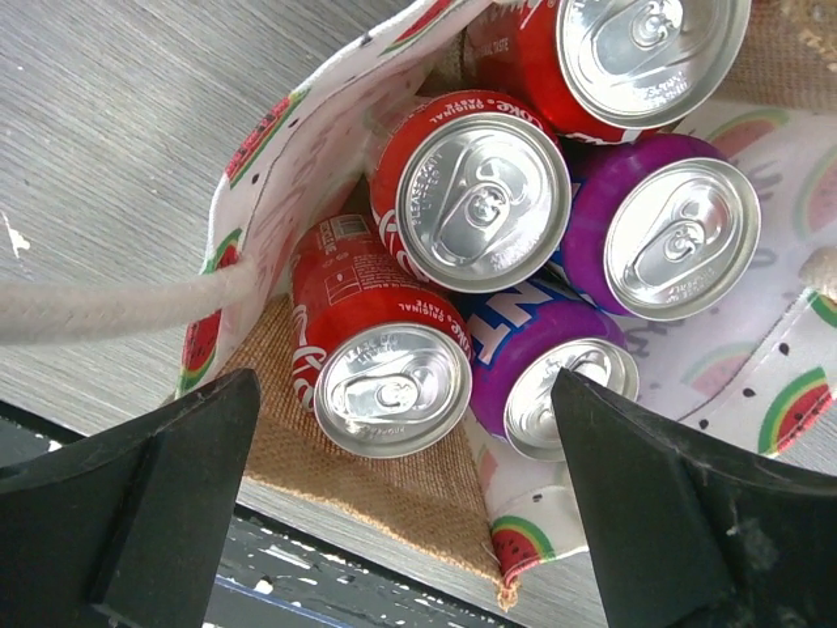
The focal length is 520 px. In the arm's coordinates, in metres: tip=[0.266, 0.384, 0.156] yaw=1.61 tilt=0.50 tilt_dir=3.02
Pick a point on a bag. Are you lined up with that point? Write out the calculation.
Bag: pixel (492, 510)
Where the gripper would land: (400, 360)
Error right in the image ≈ 0.036 m
Error up in the image ≈ -0.072 m
Image right, in the arm's axes = (cos(yaw), sin(yaw)) = (cos(1.61), sin(1.61)) = (-0.039, 0.999)
Image up, in the arm's axes = (-sin(yaw), cos(yaw)) = (-0.999, -0.039)
Move = error right * image right + error up * image up = 0.036 * (-0.039, 0.999) + (-0.072) * (-0.999, -0.039) = (0.071, 0.039) m
Target = tip + move = (0.266, 0.384) + (0.071, 0.039) = (0.337, 0.423) m
Length of the move = sqrt(0.071^2 + 0.039^2) = 0.081 m
Lined up (within 0.02 m)? 0.081 >= 0.02, so no
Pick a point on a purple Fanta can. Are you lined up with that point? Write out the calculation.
Purple Fanta can: pixel (532, 330)
Where the gripper would land: (400, 360)
Error right in the image ≈ 0.047 m
Error up in the image ≈ 0.001 m
Image right, in the arm's axes = (cos(yaw), sin(yaw)) = (cos(1.61), sin(1.61)) = (-0.039, 0.999)
Image up, in the arm's axes = (-sin(yaw), cos(yaw)) = (-0.999, -0.039)
Move = error right * image right + error up * image up = 0.047 * (-0.039, 0.999) + 0.001 * (-0.999, -0.039) = (-0.003, 0.047) m
Target = tip + move = (0.266, 0.384) + (-0.003, 0.047) = (0.263, 0.431) m
Length of the move = sqrt((-0.003)^2 + 0.047^2) = 0.047 m
Lined up (within 0.02 m)? 0.047 >= 0.02, so no
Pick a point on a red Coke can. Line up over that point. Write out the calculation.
Red Coke can: pixel (615, 71)
Where the gripper would land: (400, 360)
Error right in the image ≈ 0.060 m
Error up in the image ≈ 0.084 m
Image right, in the arm's axes = (cos(yaw), sin(yaw)) = (cos(1.61), sin(1.61)) = (-0.039, 0.999)
Image up, in the arm's axes = (-sin(yaw), cos(yaw)) = (-0.999, -0.039)
Move = error right * image right + error up * image up = 0.060 * (-0.039, 0.999) + 0.084 * (-0.999, -0.039) = (-0.086, 0.057) m
Target = tip + move = (0.266, 0.384) + (-0.086, 0.057) = (0.180, 0.441) m
Length of the move = sqrt((-0.086)^2 + 0.057^2) = 0.103 m
Lined up before moving (within 0.02 m)? 0.103 >= 0.02, so no
